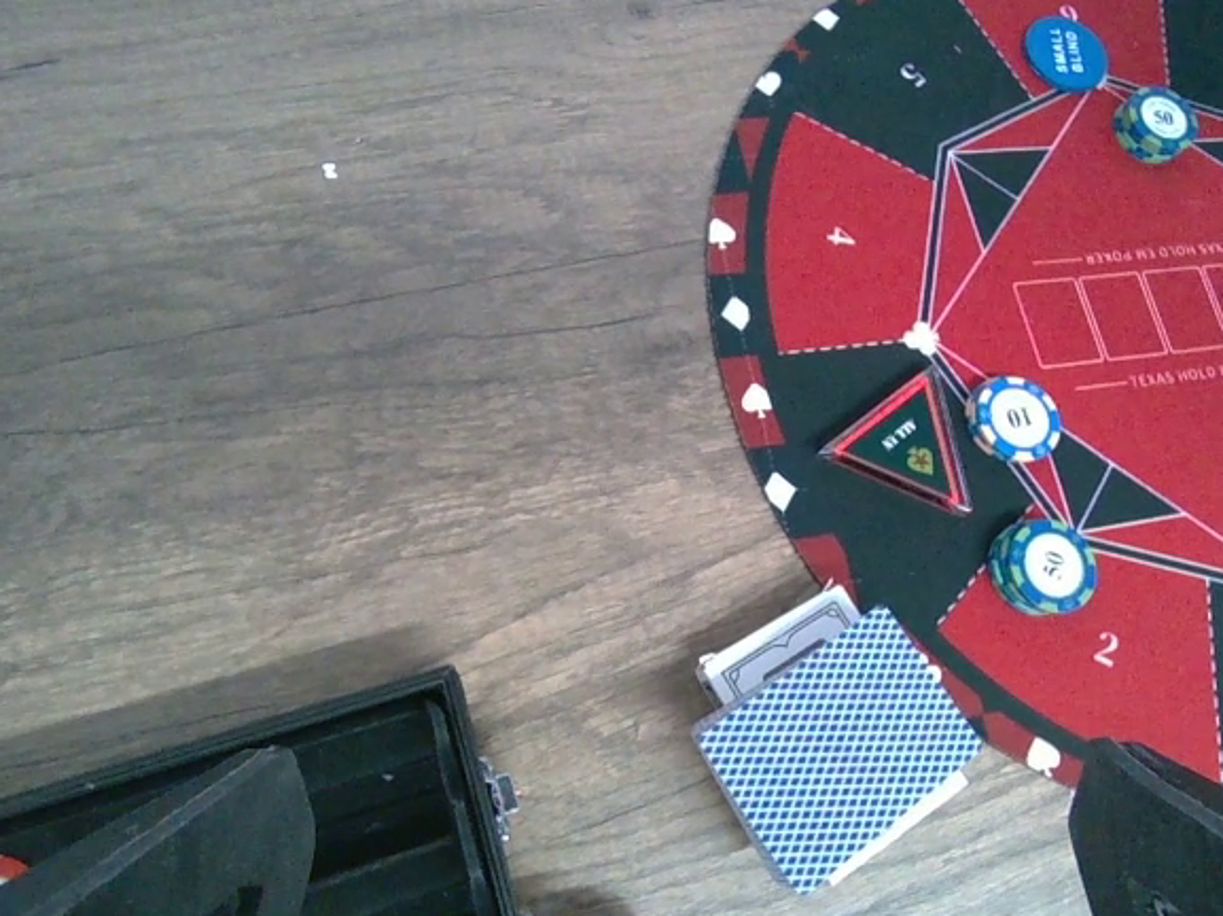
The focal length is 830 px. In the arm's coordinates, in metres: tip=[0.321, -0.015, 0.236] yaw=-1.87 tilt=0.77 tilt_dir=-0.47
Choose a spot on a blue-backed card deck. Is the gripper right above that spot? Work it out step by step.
Blue-backed card deck: pixel (851, 745)
Where the gripper would land: (596, 778)
Error right in the picture ≈ 0.086 m
Error up in the picture ≈ 0.011 m
Picture right, in the arm's axes = (cos(yaw), sin(yaw)) = (cos(-1.87), sin(-1.87)) = (-0.295, -0.956)
Picture up, in the arm's axes = (-sin(yaw), cos(yaw)) = (0.956, -0.295)
Move = error right · picture right + error up · picture up = 0.086 · (-0.295, -0.956) + 0.011 · (0.956, -0.295) = (-0.015, -0.085) m
New position = tip + move = (0.321, -0.015) + (-0.015, -0.085) = (0.306, -0.100) m
Distance to move = √((-0.015)² + (-0.085)²) = 0.086 m
Lined up (within 0.02 m)? 0.086 ≥ 0.02, so no
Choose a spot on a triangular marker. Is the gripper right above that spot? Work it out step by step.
Triangular marker: pixel (901, 444)
Where the gripper would land: (596, 778)
Error right in the picture ≈ 0.128 m
Error up in the picture ≈ 0.137 m
Picture right, in the arm's axes = (cos(yaw), sin(yaw)) = (cos(-1.87), sin(-1.87)) = (-0.295, -0.956)
Picture up, in the arm's axes = (-sin(yaw), cos(yaw)) = (0.956, -0.295)
Move = error right · picture right + error up · picture up = 0.128 · (-0.295, -0.956) + 0.137 · (0.956, -0.295) = (0.093, -0.163) m
New position = tip + move = (0.321, -0.015) + (0.093, -0.163) = (0.414, -0.178) m
Distance to move = √(0.093² + (-0.163)²) = 0.188 m
Lined up (within 0.02 m)? 0.188 ≥ 0.02, so no
